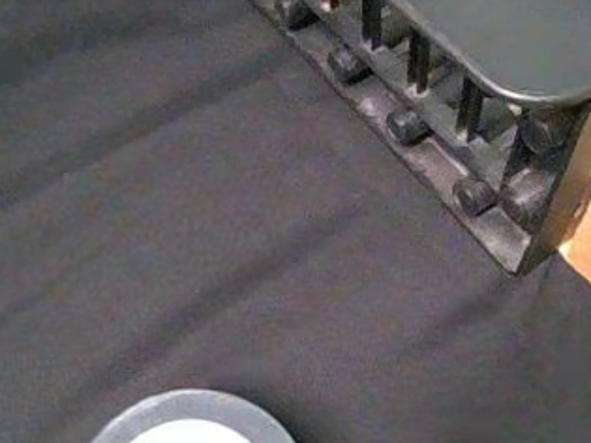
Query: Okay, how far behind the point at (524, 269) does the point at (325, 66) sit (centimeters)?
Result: 5
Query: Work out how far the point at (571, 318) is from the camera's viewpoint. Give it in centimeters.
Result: 21
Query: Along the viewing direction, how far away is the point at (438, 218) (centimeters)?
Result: 23
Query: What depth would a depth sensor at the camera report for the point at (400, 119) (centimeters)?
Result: 23
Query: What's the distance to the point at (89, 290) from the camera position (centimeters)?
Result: 23
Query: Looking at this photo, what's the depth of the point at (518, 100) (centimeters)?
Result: 14
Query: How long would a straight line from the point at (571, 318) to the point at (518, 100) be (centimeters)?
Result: 9
